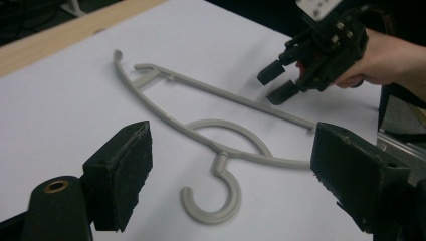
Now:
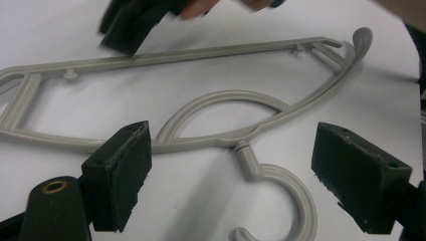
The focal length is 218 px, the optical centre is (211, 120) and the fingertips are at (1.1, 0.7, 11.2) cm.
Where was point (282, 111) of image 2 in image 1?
[264, 154]
